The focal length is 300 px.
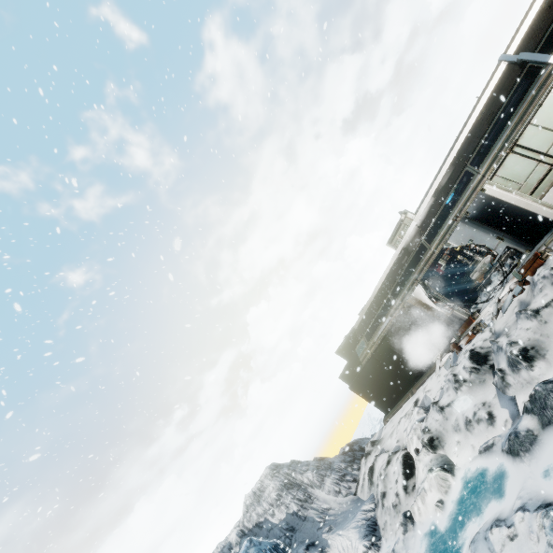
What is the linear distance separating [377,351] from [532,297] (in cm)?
887

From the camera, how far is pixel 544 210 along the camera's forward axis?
421 inches

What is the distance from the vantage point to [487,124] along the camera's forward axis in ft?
40.0

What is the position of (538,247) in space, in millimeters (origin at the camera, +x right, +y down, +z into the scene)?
(9624, -1055, 10724)

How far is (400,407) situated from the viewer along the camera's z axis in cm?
1692

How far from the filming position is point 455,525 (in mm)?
8581

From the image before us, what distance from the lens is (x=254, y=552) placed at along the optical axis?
15.6 metres

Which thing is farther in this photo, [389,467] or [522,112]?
[389,467]

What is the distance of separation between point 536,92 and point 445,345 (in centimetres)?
1043

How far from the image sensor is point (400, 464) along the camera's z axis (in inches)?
477

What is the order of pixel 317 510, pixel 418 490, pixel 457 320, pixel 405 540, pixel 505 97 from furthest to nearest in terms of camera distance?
pixel 317 510, pixel 457 320, pixel 505 97, pixel 418 490, pixel 405 540

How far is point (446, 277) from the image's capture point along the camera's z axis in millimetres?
23184

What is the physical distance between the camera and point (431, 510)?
9593mm

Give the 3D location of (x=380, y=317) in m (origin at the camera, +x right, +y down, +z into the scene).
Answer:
(8.59, 3.37, 24.12)

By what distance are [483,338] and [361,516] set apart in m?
9.90

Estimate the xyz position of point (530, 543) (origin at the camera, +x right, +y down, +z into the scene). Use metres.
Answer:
(5.02, 5.27, 5.64)

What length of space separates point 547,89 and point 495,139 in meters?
7.26

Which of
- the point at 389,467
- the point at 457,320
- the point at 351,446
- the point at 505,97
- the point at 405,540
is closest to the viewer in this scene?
the point at 405,540

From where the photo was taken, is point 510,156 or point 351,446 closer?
point 510,156

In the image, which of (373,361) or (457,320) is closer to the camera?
(457,320)

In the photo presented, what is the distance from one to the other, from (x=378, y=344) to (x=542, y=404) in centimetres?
982

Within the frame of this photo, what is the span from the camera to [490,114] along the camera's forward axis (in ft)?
39.8

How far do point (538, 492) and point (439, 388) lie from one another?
708cm
